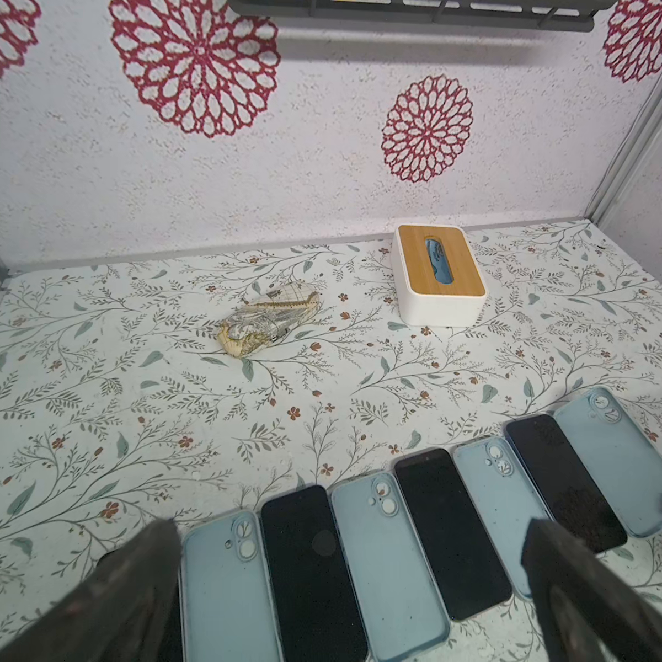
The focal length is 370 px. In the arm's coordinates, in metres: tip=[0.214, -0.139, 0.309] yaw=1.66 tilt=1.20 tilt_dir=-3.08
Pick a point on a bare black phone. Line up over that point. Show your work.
Bare black phone: pixel (322, 628)
Going straight down, the gripper lands at: (319, 645)
Error right in the picture: about 0.002 m
Error up in the picture: about 0.011 m
Picture right, in the arm's axes = (cos(yaw), sin(yaw)) = (cos(1.66), sin(1.66)) = (-0.089, 0.996)
Picture up, in the arm's axes = (-sin(yaw), cos(yaw)) = (-0.996, -0.089)
Move = error right * picture right + error up * picture up = 0.002 * (-0.089, 0.996) + 0.011 * (-0.996, -0.089) = (-0.011, 0.001) m
New position = tip + move = (0.214, -0.139) + (-0.011, 0.001) = (0.203, -0.138) m
Length of the move = sqrt((-0.011)^2 + 0.001^2) = 0.011 m
Lined up already (within 0.02 m)? 0.011 < 0.02, so yes
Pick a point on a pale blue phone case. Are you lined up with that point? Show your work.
Pale blue phone case: pixel (510, 504)
Going straight down, the gripper lands at: (319, 645)
Error right in the picture: about 0.205 m
Error up in the picture: about 0.113 m
Picture right, in the arm's axes = (cos(yaw), sin(yaw)) = (cos(1.66), sin(1.66)) = (-0.089, 0.996)
Picture up, in the arm's axes = (-sin(yaw), cos(yaw)) = (-0.996, -0.089)
Move = error right * picture right + error up * picture up = 0.205 * (-0.089, 0.996) + 0.113 * (-0.996, -0.089) = (-0.131, 0.194) m
New position = tip + move = (0.214, -0.139) + (-0.131, 0.194) = (0.083, 0.055) m
Length of the move = sqrt((-0.131)^2 + 0.194^2) = 0.234 m
Lined up (within 0.02 m)? 0.234 >= 0.02, so no
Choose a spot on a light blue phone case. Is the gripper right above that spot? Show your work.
Light blue phone case: pixel (399, 598)
Going straight down, the gripper lands at: (319, 645)
Error right in the picture: about 0.072 m
Error up in the picture: about 0.032 m
Picture right, in the arm's axes = (cos(yaw), sin(yaw)) = (cos(1.66), sin(1.66)) = (-0.089, 0.996)
Picture up, in the arm's axes = (-sin(yaw), cos(yaw)) = (-0.996, -0.089)
Move = error right * picture right + error up * picture up = 0.072 * (-0.089, 0.996) + 0.032 * (-0.996, -0.089) = (-0.038, 0.069) m
New position = tip + move = (0.214, -0.139) + (-0.038, 0.069) = (0.176, -0.070) m
Length of the move = sqrt((-0.038)^2 + 0.069^2) = 0.079 m
Lined up (within 0.02 m)? 0.079 >= 0.02, so no
